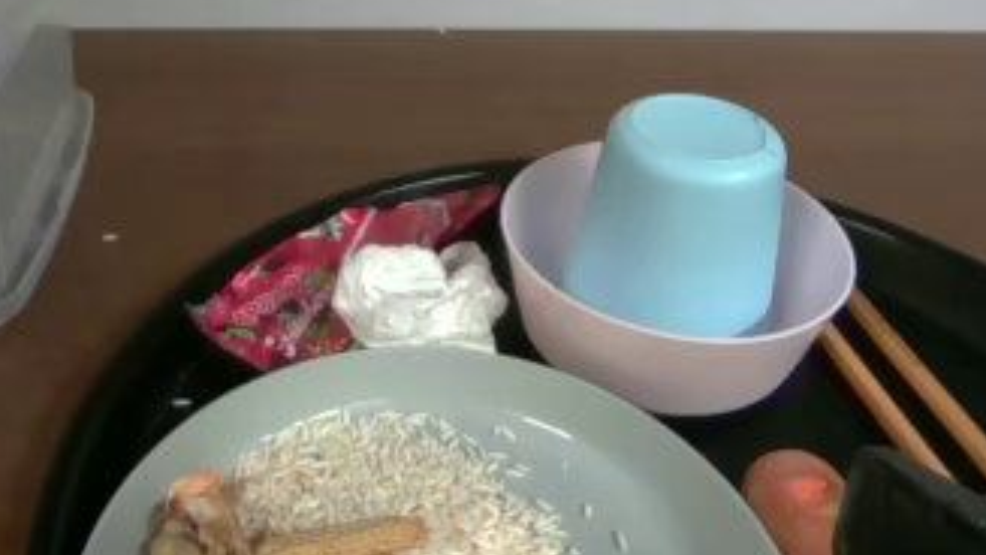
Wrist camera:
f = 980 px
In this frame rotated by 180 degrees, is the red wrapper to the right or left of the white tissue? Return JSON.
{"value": "right"}
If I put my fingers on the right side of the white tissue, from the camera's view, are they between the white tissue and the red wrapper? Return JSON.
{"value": "no"}
